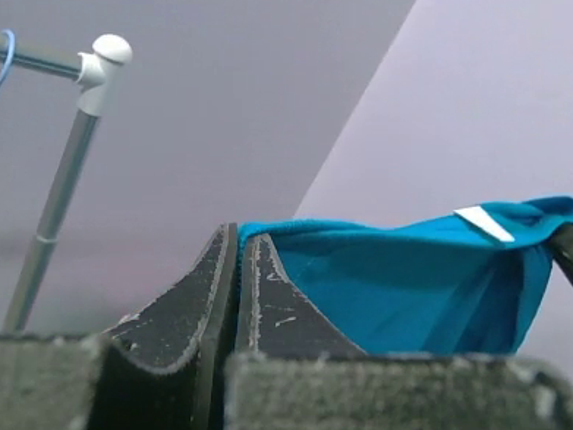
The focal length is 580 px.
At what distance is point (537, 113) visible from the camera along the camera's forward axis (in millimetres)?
800

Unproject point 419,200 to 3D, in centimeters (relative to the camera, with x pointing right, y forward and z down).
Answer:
(21.1, 91.8, -2.4)

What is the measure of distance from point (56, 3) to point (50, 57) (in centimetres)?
23.1

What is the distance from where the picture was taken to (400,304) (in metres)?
0.259

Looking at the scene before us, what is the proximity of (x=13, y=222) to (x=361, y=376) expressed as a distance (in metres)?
0.811

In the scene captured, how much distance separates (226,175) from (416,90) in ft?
1.112

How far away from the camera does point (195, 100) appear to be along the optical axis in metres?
0.796

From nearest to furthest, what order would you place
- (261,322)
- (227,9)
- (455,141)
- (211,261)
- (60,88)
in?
(261,322)
(211,261)
(60,88)
(227,9)
(455,141)

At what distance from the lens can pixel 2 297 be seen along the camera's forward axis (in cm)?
81.6

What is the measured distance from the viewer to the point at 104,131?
74.7cm

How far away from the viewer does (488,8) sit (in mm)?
850

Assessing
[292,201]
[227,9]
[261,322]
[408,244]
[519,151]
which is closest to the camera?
[261,322]

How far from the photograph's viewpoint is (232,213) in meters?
0.990

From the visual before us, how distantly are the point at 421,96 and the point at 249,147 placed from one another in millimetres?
289

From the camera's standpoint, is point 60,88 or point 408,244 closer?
point 408,244

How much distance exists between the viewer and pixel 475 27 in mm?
863

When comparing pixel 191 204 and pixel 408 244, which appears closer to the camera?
pixel 408 244

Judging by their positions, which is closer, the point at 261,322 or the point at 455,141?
the point at 261,322

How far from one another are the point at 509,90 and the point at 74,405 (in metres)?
0.883

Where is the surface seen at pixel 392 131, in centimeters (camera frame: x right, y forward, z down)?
(17.6, 95.5, -14.0)

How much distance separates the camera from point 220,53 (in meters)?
0.771

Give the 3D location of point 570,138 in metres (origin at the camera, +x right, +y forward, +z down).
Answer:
(0.381, 0.770, -0.103)

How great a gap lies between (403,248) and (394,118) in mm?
741
